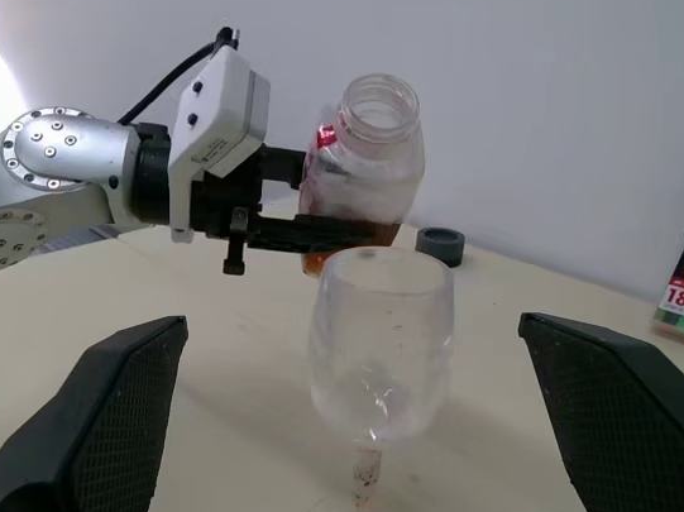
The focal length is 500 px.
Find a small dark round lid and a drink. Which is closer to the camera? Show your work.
Small dark round lid: at (440, 243), depth ≈ 63.2 cm
Drink: at (382, 233), depth ≈ 28.0 cm
Comparison: 28.0 < 63.2
Closer to the camera: drink
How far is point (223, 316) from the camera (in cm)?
50.1
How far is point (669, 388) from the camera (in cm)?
6.8
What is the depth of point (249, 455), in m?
0.336
